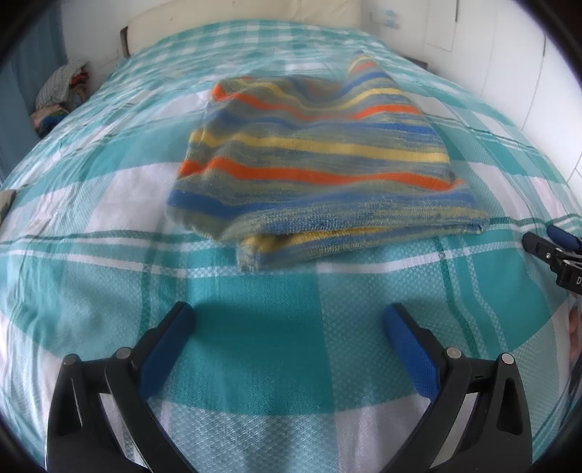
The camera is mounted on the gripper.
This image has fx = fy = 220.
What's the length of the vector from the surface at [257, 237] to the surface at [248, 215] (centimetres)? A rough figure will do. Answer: 1 cm
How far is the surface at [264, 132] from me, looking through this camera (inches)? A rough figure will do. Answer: 5 in
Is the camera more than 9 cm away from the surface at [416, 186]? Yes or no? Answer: yes
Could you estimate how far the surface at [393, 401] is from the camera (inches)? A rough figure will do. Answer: 3 in
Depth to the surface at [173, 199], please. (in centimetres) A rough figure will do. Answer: 9 cm
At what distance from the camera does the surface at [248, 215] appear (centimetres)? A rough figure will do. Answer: 10 cm
